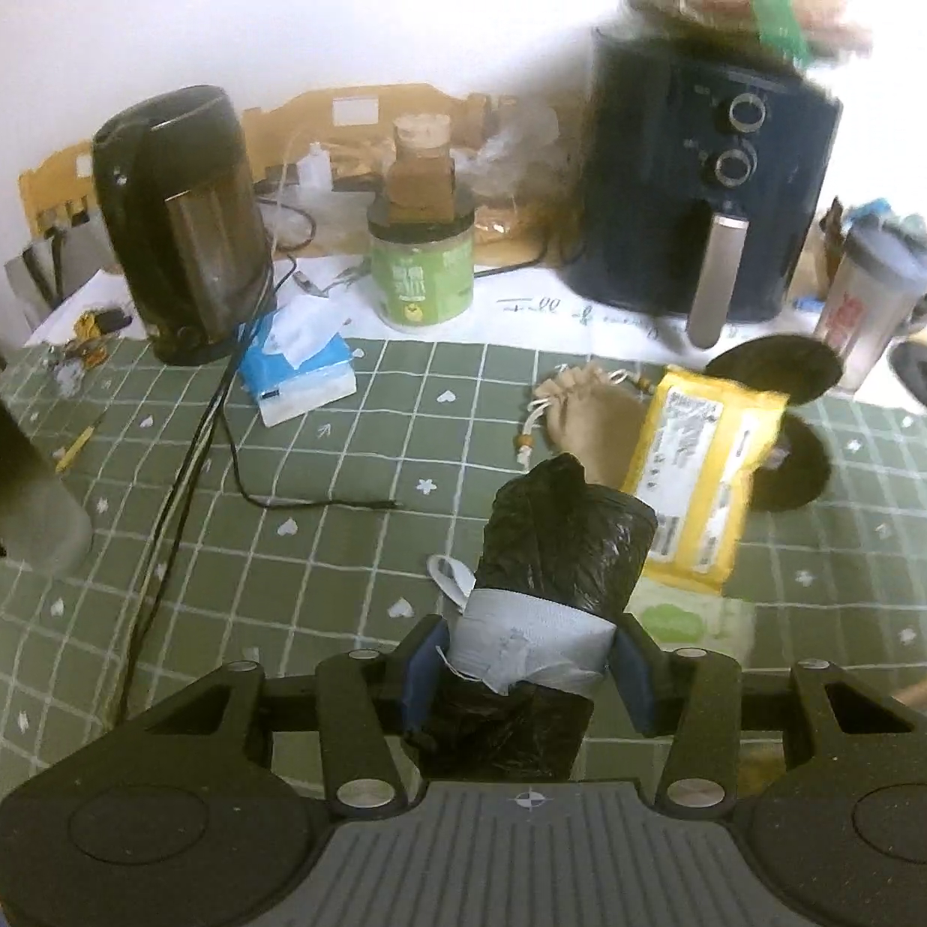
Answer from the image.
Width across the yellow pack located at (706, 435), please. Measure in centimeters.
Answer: 8.0
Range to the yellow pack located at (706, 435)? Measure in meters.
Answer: 0.340
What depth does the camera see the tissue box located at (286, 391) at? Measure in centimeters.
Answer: 42.1
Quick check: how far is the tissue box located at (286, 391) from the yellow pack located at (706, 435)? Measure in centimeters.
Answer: 32.5
